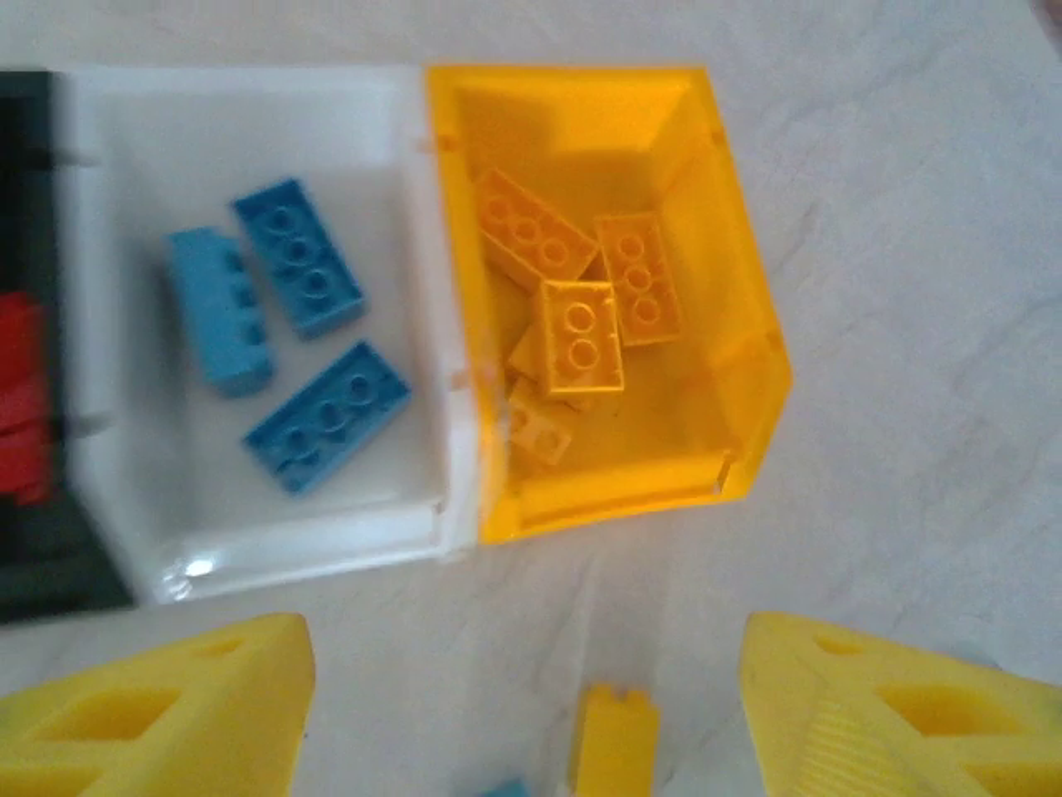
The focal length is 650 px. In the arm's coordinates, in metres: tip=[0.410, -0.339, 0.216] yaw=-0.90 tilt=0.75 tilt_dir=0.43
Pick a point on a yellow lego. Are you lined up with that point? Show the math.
Yellow lego: pixel (633, 241)
Where the gripper would land if lowered straight down: (422, 603)
Gap right in the image ≈ 0.092 m
Gap up in the image ≈ 0.166 m
Image right, in the arm's axes = (cos(yaw), sin(yaw)) = (cos(-0.90), sin(-0.90)) = (0.622, -0.783)
Image up, in the arm's axes = (-sin(yaw), cos(yaw)) = (0.783, 0.622)
Move = gap right × image right + gap up × image up = 0.092 × (0.622, -0.783) + 0.166 × (0.783, 0.622) = (0.187, 0.031) m
New position = tip + move = (0.410, -0.339) + (0.187, 0.031) = (0.597, -0.308) m
Length of the move = √(0.187² + 0.031²) = 0.190 m
Lined up (within 0.02 m)? 0.190 ≥ 0.02, so no
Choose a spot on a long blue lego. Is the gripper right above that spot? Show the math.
Long blue lego: pixel (322, 298)
Where the gripper would land if lowered straight down: (422, 603)
Gap right in the image ≈ -0.048 m
Gap up in the image ≈ 0.123 m
Image right, in the arm's axes = (cos(yaw), sin(yaw)) = (cos(-0.90), sin(-0.90)) = (0.622, -0.783)
Image up, in the arm's axes = (-sin(yaw), cos(yaw)) = (0.783, 0.622)
Move = gap right × image right + gap up × image up = -0.048 × (0.622, -0.783) + 0.123 × (0.783, 0.622) = (0.066, 0.114) m
New position = tip + move = (0.410, -0.339) + (0.066, 0.114) = (0.476, -0.225) m
Length of the move = √(0.066² + 0.114²) = 0.132 m
Lined up (within 0.02 m)? 0.132 ≥ 0.02, so no
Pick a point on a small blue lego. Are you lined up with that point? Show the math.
Small blue lego: pixel (329, 419)
Where the gripper would land if lowered straight down: (422, 603)
Gap right in the image ≈ -0.042 m
Gap up in the image ≈ 0.072 m
Image right, in the arm's axes = (cos(yaw), sin(yaw)) = (cos(-0.90), sin(-0.90)) = (0.622, -0.783)
Image up, in the arm's axes = (-sin(yaw), cos(yaw)) = (0.783, 0.622)
Move = gap right × image right + gap up × image up = -0.042 × (0.622, -0.783) + 0.072 × (0.783, 0.622) = (0.030, 0.078) m
New position = tip + move = (0.410, -0.339) + (0.030, 0.078) = (0.440, -0.261) m
Length of the move = √(0.030² + 0.078²) = 0.084 m
Lined up (within 0.02 m)? 0.084 ≥ 0.02, so no
